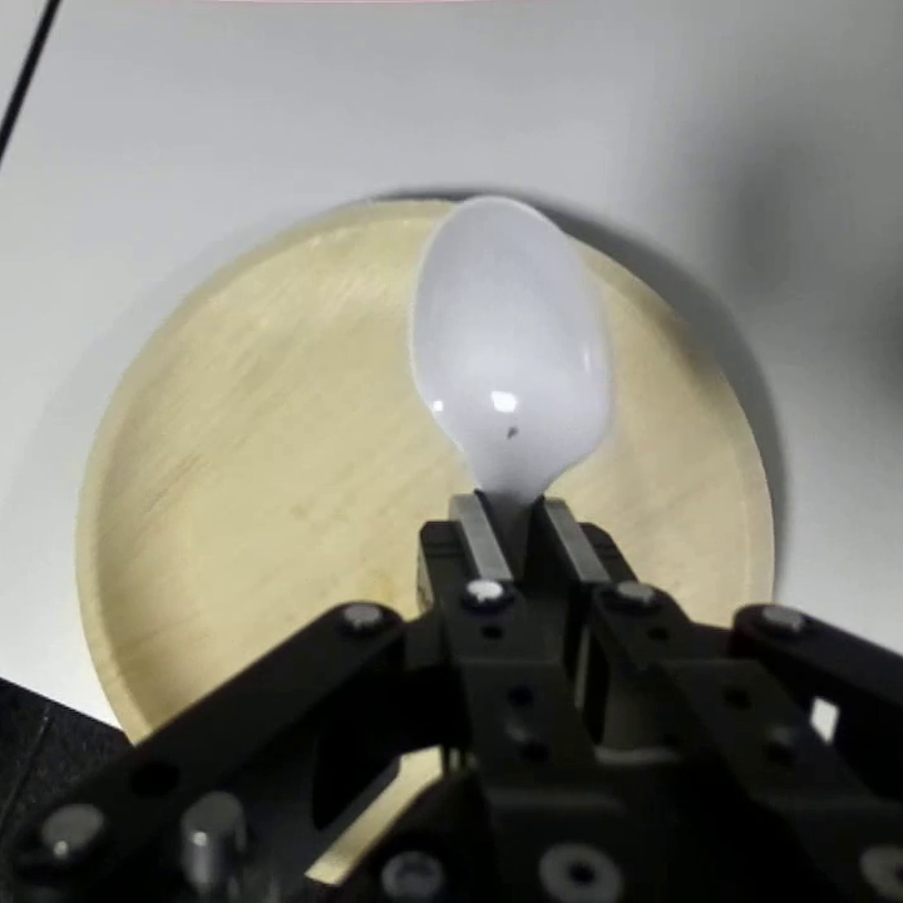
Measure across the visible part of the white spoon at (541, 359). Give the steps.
Actual size ≈ 3.9 cm
Edge pixels: (434, 417), (606, 325)
Apparent size = √((606 - 434)² + (417 - 325)²) = 195 px
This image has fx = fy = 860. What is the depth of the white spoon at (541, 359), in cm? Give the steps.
Depth = focal length × actual size / apparent size = 860 × 3.9 / 195 = 17.2 cm
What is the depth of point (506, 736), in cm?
8.9
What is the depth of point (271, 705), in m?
0.101
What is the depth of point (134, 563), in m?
0.340
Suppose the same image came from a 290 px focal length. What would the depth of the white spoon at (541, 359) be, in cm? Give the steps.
Depth = focal length × actual size / apparent size = 290 × 3.9 / 195 = 5.8 cm
